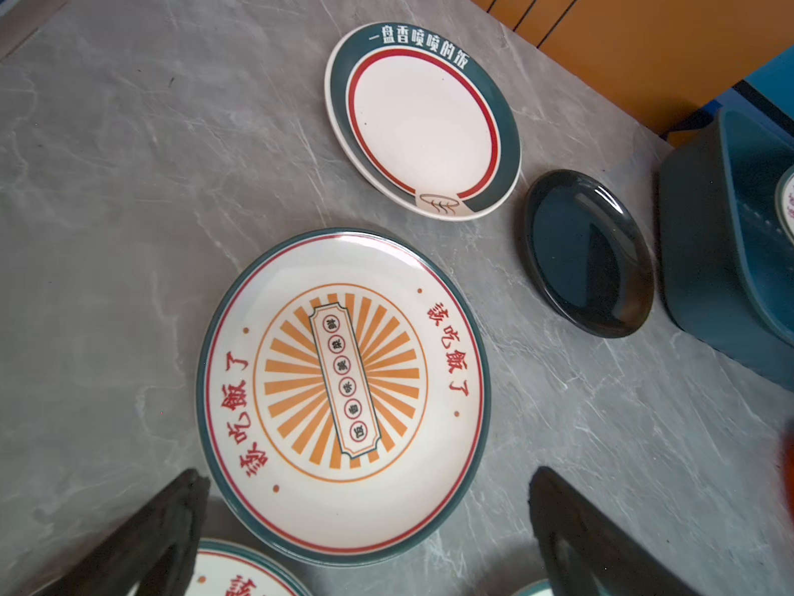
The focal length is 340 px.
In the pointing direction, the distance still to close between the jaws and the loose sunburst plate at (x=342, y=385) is 10.3 cm.
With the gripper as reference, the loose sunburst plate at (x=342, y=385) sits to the left.
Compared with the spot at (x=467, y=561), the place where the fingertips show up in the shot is higher.
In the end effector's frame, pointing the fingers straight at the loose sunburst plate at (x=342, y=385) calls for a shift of 1.5 cm left and 5.3 cm down.
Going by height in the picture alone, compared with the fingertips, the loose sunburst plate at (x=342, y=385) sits higher.
